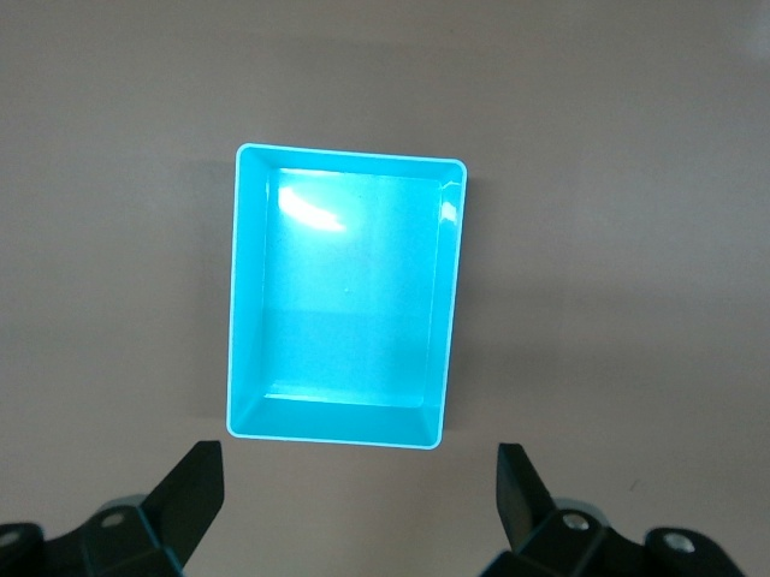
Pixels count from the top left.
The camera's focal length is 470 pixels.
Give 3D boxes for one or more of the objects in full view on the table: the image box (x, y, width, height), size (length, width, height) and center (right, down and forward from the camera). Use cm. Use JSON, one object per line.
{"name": "blue plastic tray", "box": [227, 144, 240, 304], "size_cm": [32.6, 24.6, 8.7], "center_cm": [-4.6, 1.0, 56.1]}

